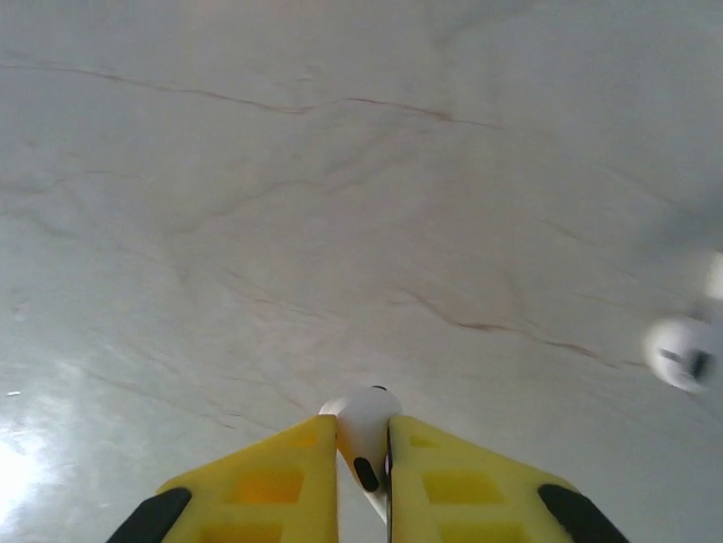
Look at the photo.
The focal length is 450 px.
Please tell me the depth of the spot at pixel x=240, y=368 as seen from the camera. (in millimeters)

Roughly 139 millimeters from the viewpoint.

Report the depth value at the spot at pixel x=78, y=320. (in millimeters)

The depth is 152 millimeters.

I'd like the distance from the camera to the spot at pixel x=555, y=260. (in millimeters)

Somewhere near 108 millimeters.

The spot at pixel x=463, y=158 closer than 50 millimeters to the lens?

No.

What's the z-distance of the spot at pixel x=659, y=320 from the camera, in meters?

Approximately 0.104 meters.

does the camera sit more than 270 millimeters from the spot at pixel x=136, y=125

No.

